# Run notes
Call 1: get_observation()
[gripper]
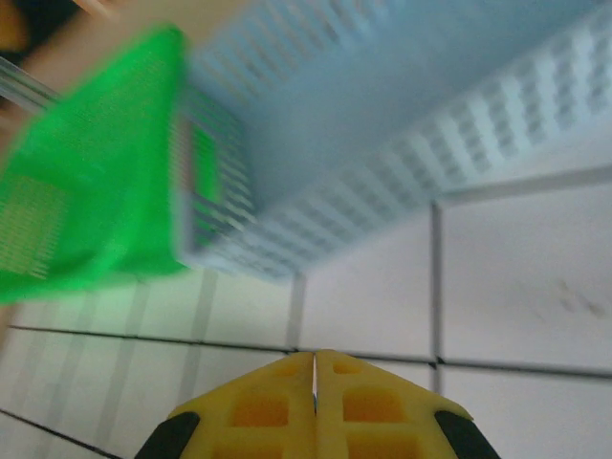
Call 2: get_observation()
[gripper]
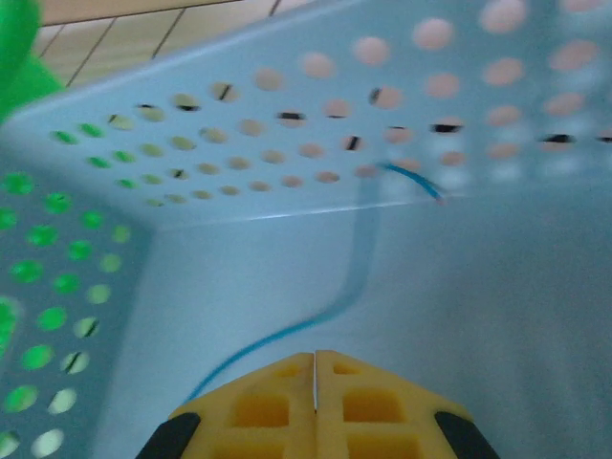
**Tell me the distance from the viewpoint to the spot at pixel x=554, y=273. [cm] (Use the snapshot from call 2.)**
Roughly 11.4 cm

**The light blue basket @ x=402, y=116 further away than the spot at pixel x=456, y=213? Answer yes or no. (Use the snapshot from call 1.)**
Yes

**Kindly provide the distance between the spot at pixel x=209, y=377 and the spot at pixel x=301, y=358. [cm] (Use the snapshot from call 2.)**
Roughly 7.7 cm

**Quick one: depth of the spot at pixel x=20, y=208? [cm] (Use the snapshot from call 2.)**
Roughly 13.8 cm

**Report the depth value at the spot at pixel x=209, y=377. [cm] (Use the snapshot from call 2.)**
Roughly 14.7 cm

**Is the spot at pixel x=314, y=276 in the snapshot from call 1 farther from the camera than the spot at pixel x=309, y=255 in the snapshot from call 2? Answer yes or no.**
Yes

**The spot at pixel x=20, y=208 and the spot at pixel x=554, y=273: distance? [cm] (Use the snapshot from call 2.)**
Roughly 18.4 cm

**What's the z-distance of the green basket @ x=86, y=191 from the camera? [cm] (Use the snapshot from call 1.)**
Roughly 55.2 cm

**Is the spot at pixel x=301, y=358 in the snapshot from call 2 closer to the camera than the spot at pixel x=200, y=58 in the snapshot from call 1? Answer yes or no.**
Yes

